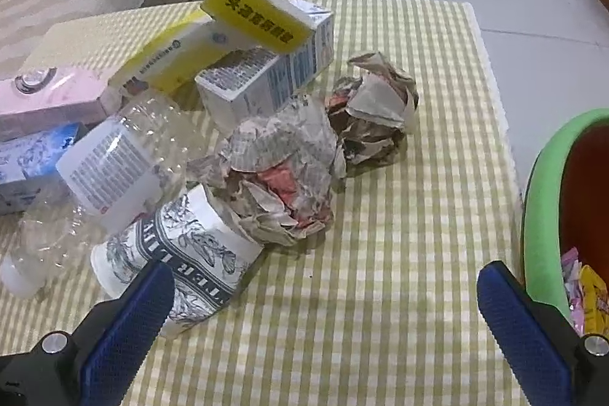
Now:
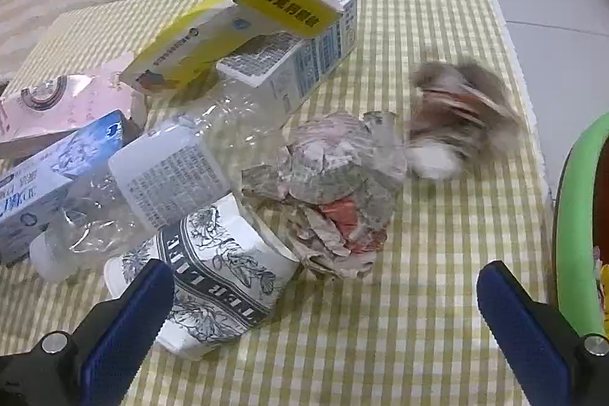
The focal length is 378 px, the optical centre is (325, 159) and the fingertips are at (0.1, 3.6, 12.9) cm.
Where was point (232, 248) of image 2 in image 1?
[196, 228]
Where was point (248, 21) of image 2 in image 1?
[226, 36]
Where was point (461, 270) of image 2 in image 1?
[433, 268]
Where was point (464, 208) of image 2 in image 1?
[435, 209]
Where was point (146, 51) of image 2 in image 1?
[133, 60]
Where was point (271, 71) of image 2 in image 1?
[246, 86]
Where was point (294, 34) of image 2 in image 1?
[269, 50]
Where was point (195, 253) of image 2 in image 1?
[164, 233]
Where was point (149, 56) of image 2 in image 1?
[136, 65]
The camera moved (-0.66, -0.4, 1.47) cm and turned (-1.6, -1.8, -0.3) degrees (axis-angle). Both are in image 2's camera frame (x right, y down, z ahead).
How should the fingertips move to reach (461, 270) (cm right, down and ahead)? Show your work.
Match in image 1: (433, 268)
Lens distortion: too large to triangulate
Depth ≈ 19.4 cm
Right of the camera ≈ 7.5 cm
Down from the camera ≈ 6.2 cm
Offset = (right, down, depth) - fingertips = (7.5, 6.2, 19.4) - (0.1, 3.6, 12.9) = (7.4, 2.6, 6.5) cm
Between the fingers? no
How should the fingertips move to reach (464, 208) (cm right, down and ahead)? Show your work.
Match in image 1: (435, 209)
Lens distortion: too large to triangulate
Depth ≈ 21.5 cm
Right of the camera ≈ 8.3 cm
Down from the camera ≈ 2.9 cm
Offset = (right, down, depth) - fingertips = (8.3, 2.9, 21.5) - (0.1, 3.6, 12.9) = (8.2, -0.7, 8.6) cm
Between the fingers? no
